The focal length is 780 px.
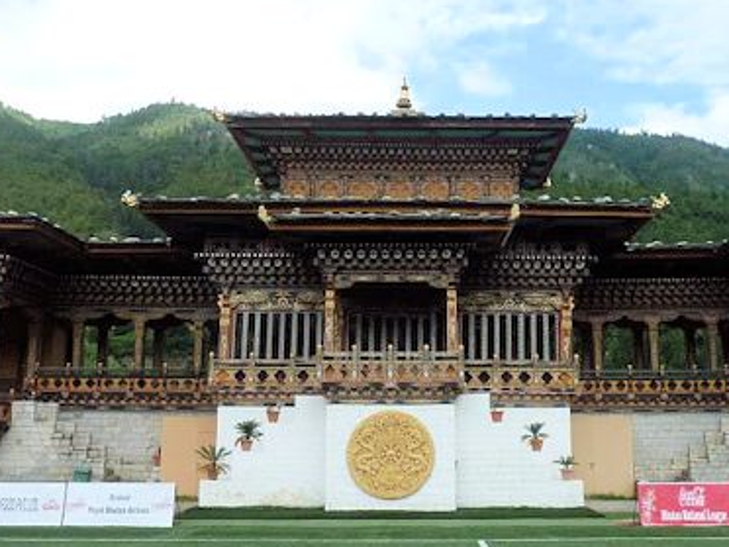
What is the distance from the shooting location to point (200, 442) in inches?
896

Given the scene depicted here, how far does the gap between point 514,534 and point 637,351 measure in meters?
15.6

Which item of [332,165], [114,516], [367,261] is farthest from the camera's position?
[332,165]

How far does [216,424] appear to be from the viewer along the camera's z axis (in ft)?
73.1

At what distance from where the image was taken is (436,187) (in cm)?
2523

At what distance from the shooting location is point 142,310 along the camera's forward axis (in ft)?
84.7

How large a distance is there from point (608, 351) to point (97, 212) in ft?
136

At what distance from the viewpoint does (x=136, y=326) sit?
1022 inches

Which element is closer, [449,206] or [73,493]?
[73,493]

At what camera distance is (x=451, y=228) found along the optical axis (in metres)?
20.1

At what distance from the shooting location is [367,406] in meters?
19.7

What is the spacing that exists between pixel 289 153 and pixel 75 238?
275 inches

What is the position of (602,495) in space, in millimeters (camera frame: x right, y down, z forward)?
(6882, 6396, 21808)

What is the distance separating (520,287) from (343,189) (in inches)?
267

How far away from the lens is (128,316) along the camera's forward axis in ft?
84.9

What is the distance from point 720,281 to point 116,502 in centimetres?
1917

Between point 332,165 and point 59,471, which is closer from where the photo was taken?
point 59,471

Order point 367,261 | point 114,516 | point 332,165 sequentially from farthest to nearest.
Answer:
point 332,165, point 367,261, point 114,516

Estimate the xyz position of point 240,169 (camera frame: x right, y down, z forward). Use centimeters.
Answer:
(-1165, -974, 7451)

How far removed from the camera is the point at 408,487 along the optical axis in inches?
751

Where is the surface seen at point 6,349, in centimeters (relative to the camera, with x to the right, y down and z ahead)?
(-1192, 258, 2661)

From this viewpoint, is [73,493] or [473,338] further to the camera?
[473,338]

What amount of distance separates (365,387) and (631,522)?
7.12 m
